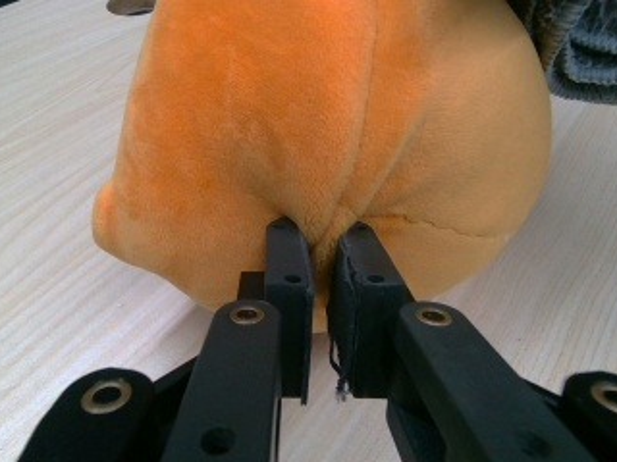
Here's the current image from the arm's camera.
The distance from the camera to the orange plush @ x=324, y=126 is 9.0 centimetres.
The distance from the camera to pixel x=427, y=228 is 11.2 centimetres.
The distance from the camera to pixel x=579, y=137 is 24.6 centimetres.
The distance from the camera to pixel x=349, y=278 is 8.6 centimetres.
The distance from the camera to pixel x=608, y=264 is 19.1 centimetres.
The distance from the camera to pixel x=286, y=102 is 9.0 centimetres.
